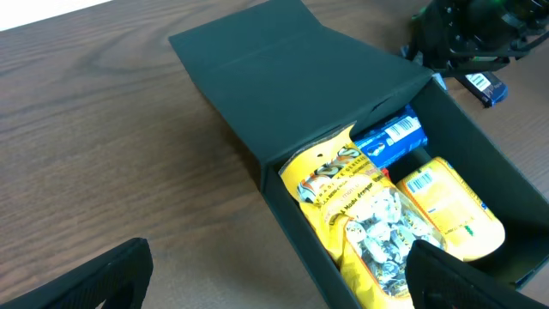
Prompt: To avoid a collision with the plump yellow packet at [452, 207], should the gripper sidestep left or right?
Response: Left

Prompt: Direction check: does moving the box at [294, 81] to the plump yellow packet mean going left or right in the image?
Response: Right

Prompt: Which way does the plump yellow packet have to go in the picture to reach the box at [294, 81]? Up or down?
Response: Up

Prompt: Would the fingertips end up short of the plump yellow packet if the gripper moved forward exactly 30 centimeters? Write 1 for yes and 0 for no.
Response: 0

